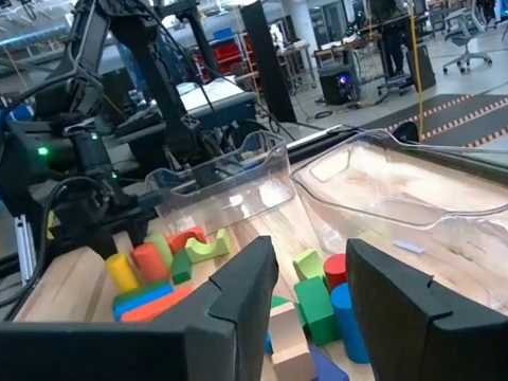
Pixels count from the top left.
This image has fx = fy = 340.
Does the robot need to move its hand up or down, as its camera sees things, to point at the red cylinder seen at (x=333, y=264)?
Camera frame says down.
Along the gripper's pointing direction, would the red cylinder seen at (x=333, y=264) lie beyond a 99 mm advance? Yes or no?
Yes.
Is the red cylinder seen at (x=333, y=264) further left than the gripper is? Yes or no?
No.
